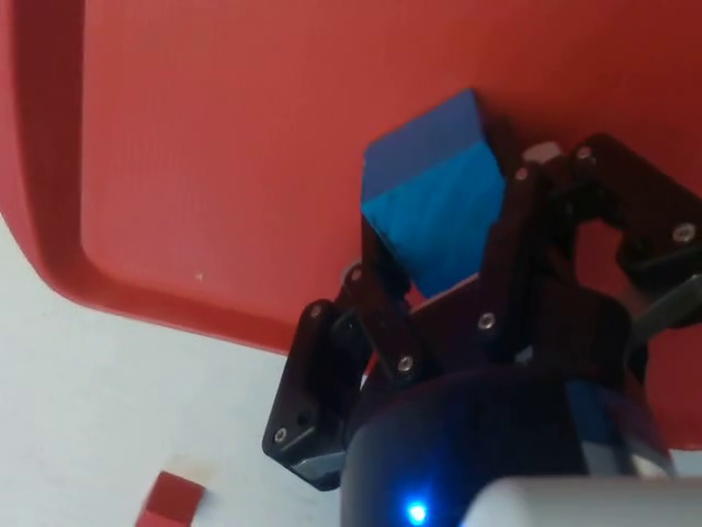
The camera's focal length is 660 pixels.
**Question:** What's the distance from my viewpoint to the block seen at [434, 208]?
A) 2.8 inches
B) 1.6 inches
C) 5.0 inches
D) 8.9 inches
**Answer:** D

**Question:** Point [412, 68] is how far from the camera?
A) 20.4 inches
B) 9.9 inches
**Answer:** B

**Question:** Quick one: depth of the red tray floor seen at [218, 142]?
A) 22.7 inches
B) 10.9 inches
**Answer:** B

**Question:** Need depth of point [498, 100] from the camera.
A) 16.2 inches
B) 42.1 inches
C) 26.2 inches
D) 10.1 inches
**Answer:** D

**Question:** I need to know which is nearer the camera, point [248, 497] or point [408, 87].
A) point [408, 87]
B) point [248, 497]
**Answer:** A

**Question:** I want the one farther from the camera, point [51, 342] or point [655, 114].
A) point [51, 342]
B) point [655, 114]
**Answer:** A

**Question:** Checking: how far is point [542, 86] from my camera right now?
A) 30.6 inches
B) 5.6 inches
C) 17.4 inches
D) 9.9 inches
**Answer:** D

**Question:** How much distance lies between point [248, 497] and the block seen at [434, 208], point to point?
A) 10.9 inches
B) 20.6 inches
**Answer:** A

